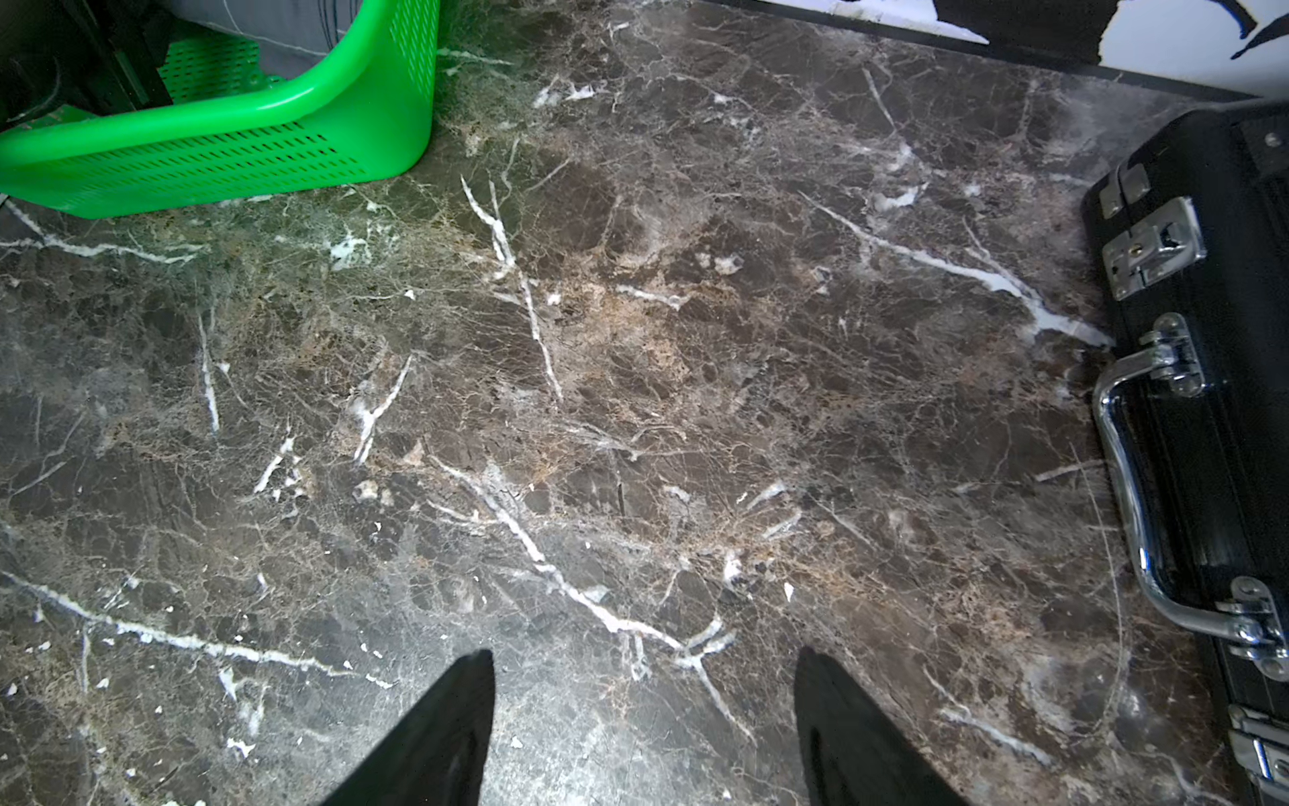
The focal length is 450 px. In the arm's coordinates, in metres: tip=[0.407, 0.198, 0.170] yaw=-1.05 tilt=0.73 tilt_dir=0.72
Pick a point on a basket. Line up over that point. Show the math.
Basket: at (210, 153)
Going straight down, the gripper lands at: (688, 588)
Offset right in the picture ≈ -0.287 m
Offset up in the picture ≈ 0.235 m
Picture right, in the arm's axes = (cos(yaw), sin(yaw)) = (cos(-1.05), sin(-1.05)) = (0.498, -0.867)
Picture up, in the arm's axes = (-sin(yaw), cos(yaw)) = (0.867, 0.498)
Move = offset right · picture right + offset up · picture up = -0.287 · (0.498, -0.867) + 0.235 · (0.867, 0.498) = (0.061, 0.366) m
Target = tip + move = (0.407, 0.198) + (0.061, 0.366) = (0.468, 0.564) m
Distance to move = √(0.061² + 0.366²) = 0.371 m
Lined up already (within 0.02 m)? 0.371 ≥ 0.02, so no
